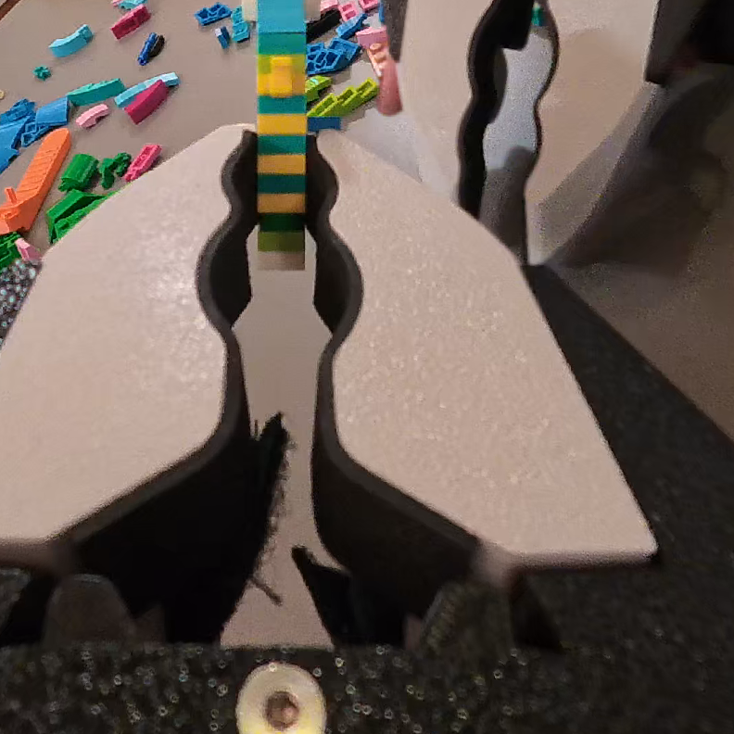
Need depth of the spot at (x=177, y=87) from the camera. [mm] 342 mm
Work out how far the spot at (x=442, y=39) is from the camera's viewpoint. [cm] 20 cm
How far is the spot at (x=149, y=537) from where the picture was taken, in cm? 7 cm
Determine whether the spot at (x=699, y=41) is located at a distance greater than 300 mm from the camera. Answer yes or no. no
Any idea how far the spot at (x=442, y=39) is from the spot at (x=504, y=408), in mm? 149 mm
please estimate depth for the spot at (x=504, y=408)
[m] 0.08 m
